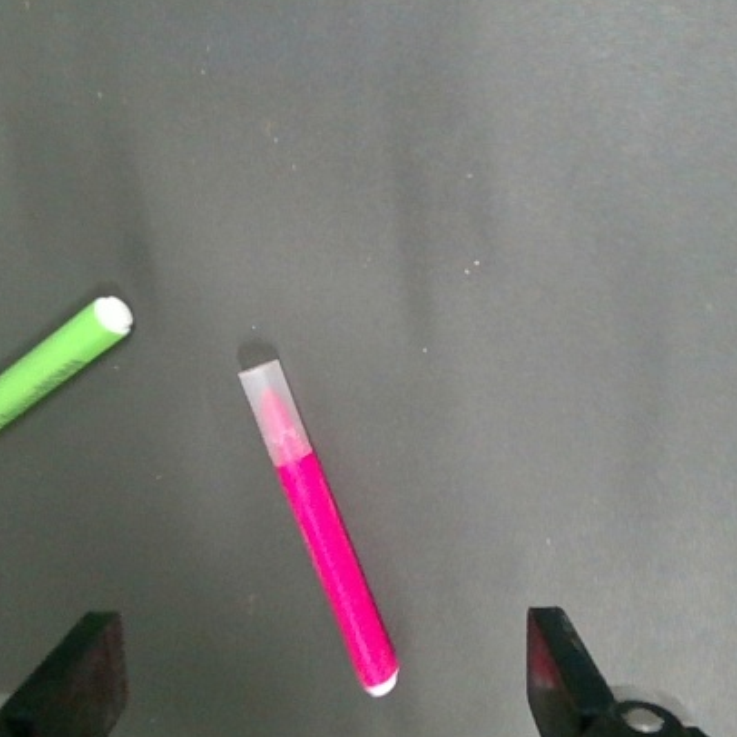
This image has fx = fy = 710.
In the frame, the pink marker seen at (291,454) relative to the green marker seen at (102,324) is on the right.
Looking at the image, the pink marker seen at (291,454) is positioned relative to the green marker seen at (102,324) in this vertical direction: down.
